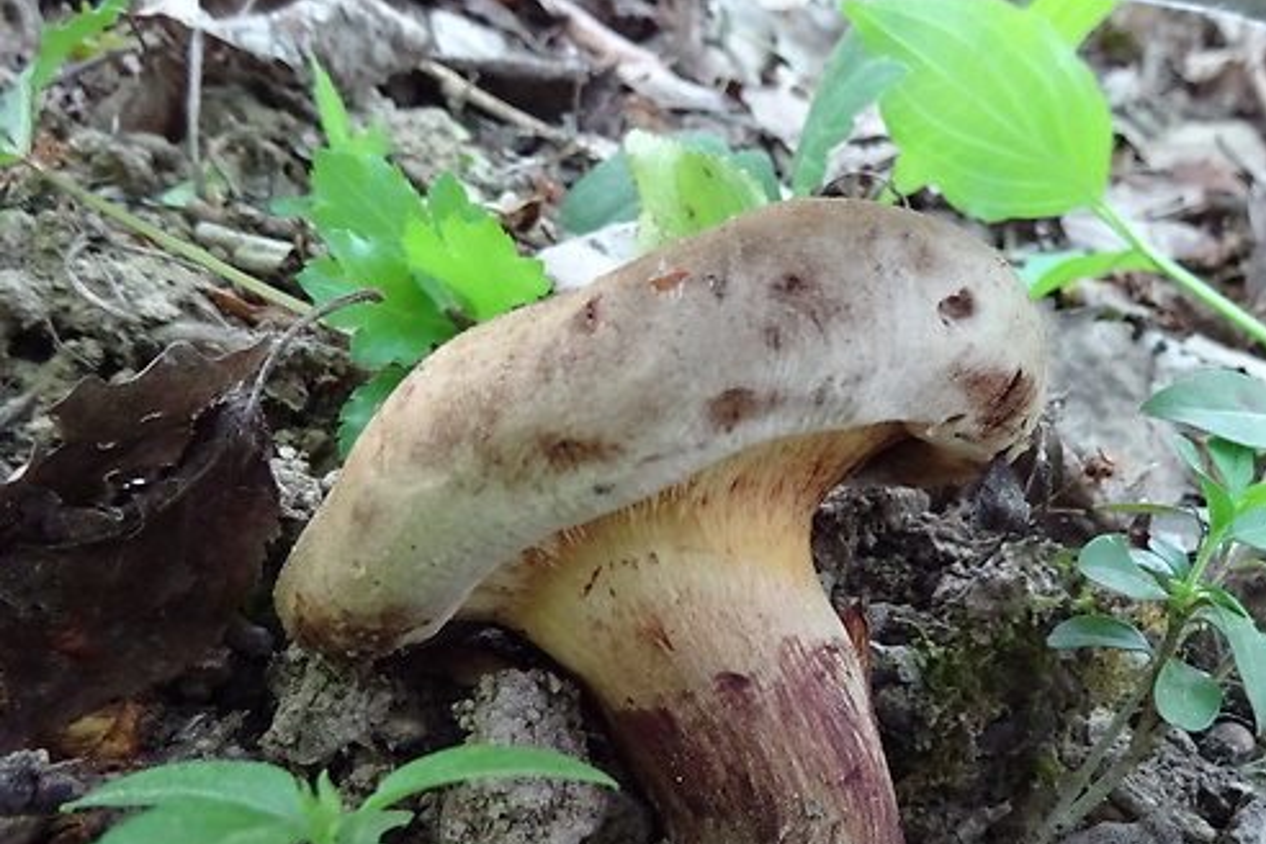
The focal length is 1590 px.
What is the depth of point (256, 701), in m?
0.185
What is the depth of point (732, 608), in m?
0.173
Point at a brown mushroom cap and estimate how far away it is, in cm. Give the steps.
Position in the image: (665, 402)
Edges: (279, 582), (1004, 268)
Size in the image = sqrt((1004 - 279)**2 + (582 - 268)**2) = 790 px
Physical size ~ 7.5 cm
Depth = focal length * physical size / size in the image = 1590 * 7.5 / 790 = 15.1 cm
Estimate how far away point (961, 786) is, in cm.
19.3
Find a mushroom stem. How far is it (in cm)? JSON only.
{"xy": [737, 698], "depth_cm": 17.2}
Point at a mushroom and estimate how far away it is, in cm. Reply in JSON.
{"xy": [693, 533], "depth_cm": 17.1}
